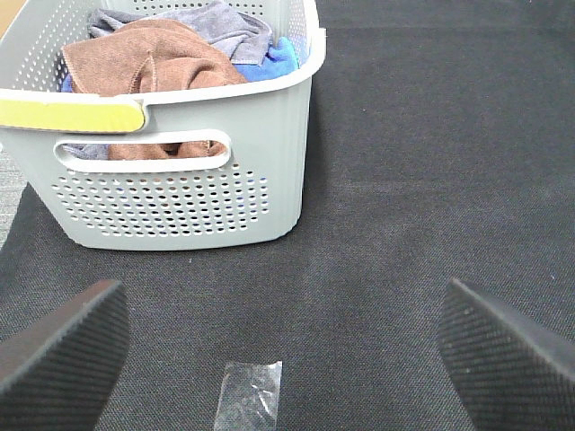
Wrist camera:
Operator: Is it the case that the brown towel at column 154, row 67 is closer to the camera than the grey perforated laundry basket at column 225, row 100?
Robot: no
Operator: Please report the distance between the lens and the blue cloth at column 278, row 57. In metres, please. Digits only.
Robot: 0.556
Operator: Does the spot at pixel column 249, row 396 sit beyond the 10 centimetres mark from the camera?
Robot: yes
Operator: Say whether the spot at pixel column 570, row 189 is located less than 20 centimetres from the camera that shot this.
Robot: no
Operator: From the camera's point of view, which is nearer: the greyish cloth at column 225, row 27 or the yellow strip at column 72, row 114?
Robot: yellow strip
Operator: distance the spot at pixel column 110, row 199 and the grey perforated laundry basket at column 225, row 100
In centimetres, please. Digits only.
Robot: 14.0
